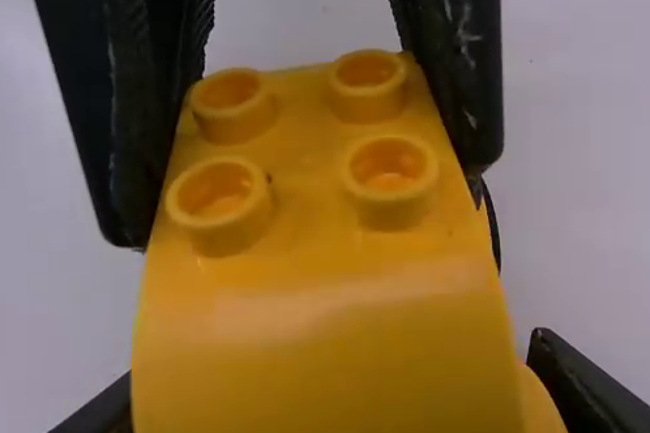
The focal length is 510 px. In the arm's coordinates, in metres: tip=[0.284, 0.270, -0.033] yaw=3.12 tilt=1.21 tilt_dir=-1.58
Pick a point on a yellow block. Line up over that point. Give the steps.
Yellow block: at (321, 352)
Going straight down, the gripper lands at: (366, 361)
Error right in the image ≈ -0.002 m
Error up in the image ≈ -0.019 m
Image right, in the arm's axes = (cos(yaw), sin(yaw)) = (cos(3.12), sin(3.12)) = (-1.000, 0.022)
Image up, in the arm's axes = (-sin(yaw), cos(yaw)) = (-0.022, -1.000)
Move = error right × image right + error up × image up = -0.002 × (-1.000, 0.022) + (-0.019) × (-0.022, -1.000) = (0.002, 0.019) m
Goal = tip + move = (0.284, 0.270) + (0.002, 0.019) = (0.286, 0.289) m
Distance to move = √(0.002² + 0.019²) = 0.019 m
Lined up before the move (within 0.02 m)? 0.019 < 0.02, so yes
